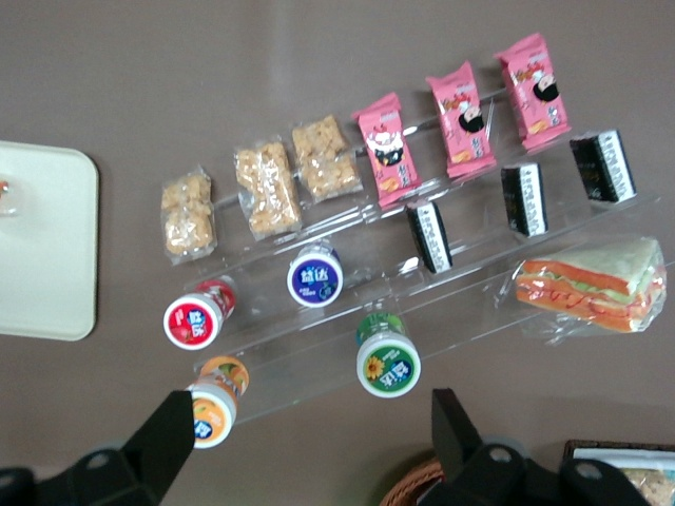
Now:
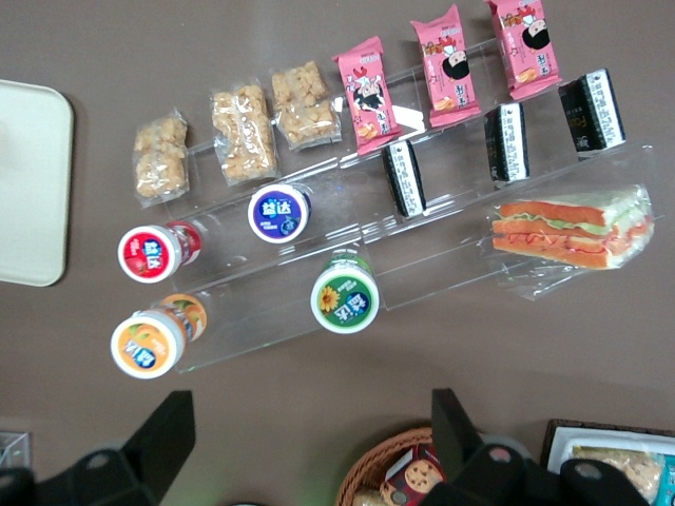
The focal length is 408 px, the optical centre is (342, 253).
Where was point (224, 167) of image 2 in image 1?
[250, 222]
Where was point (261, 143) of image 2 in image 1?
[287, 200]
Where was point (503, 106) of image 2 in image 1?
[522, 168]
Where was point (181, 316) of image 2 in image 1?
[230, 383]
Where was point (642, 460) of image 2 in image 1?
[658, 478]
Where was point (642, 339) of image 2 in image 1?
[652, 362]
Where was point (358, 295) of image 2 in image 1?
[401, 363]
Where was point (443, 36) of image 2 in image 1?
[458, 93]
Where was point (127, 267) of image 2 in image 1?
[172, 335]
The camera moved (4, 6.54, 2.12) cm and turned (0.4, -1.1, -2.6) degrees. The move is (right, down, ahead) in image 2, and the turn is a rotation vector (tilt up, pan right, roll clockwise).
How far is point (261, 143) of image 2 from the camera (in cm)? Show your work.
Match in image 1: (287, 200)
Lens distortion: small
Corrected for the turn = (287, 200) rotated by (-0.4, 1.1, 2.6) degrees = (297, 201)
Parallax in y = 201 − 143 = 58 px
Pixels from centre = 201 − 253 = -52 px
Depth = (focal length × move down − pixels from centre × move ahead) ÷ parallax = (408 × 6.54 − (-52) × 2.12) ÷ 58 = (2668.32 − (-110.24)) ÷ 58 = 2778.56 ÷ 58 = 47.9 cm
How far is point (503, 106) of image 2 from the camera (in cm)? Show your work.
Match in image 1: (522, 168)
Lens distortion: small
Corrected for the turn = (522, 168) rotated by (-0.4, 1.1, 2.6) degrees = (535, 179)
Parallax in y = 179 − 106 = 73 px
Pixels from centre = 179 − 253 = -74 px
Depth = (focal length × move down − pixels from centre × move ahead) ÷ parallax = (408 × 6.54 − (-74) × 2.12) ÷ 73 = (2668.32 − (-156.88)) ÷ 73 = 2825.2 ÷ 73 = 38.7 cm
